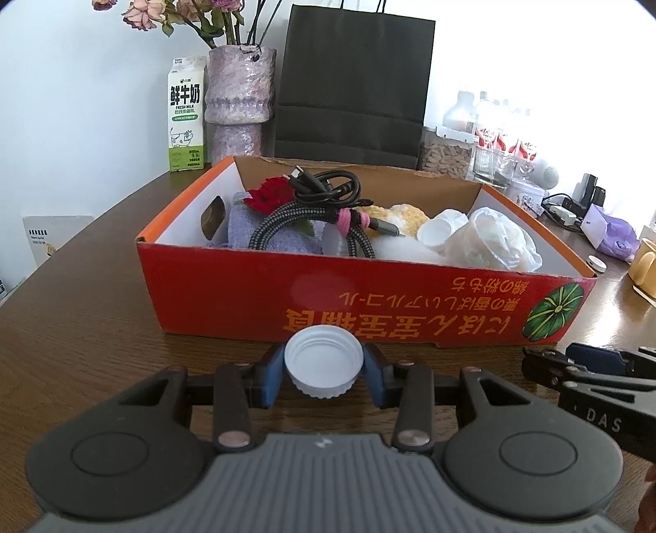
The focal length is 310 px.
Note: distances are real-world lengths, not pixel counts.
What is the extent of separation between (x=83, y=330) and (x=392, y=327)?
0.231m

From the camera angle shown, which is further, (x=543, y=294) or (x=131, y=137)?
(x=131, y=137)

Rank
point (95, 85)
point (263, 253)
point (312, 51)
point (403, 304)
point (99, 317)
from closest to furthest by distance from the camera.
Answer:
point (263, 253) < point (403, 304) < point (99, 317) < point (312, 51) < point (95, 85)

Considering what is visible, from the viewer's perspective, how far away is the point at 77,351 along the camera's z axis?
0.163 metres

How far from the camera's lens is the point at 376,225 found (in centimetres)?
22.2

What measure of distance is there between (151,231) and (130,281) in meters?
0.110

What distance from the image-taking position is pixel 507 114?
521mm

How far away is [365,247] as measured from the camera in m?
0.219

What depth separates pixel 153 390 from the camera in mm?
79

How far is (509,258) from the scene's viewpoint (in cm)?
16.4

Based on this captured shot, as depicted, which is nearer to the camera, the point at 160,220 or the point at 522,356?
the point at 160,220

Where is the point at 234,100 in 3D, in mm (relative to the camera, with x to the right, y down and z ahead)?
(-157, -301, 453)

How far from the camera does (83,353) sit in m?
0.163

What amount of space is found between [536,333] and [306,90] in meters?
0.491

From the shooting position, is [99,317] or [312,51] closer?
[99,317]

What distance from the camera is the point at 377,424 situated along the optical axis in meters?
0.152

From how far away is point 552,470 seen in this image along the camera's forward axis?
0.038 meters

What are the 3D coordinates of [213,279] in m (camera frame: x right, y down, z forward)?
(-0.061, 0.003, 0.161)

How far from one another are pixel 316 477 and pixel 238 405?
0.033 metres

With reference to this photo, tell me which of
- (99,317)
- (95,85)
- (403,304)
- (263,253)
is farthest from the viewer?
(95,85)

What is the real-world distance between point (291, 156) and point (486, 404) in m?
0.523

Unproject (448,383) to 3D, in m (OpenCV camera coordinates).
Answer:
(0.043, 0.038, 0.096)

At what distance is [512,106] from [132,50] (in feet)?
2.926
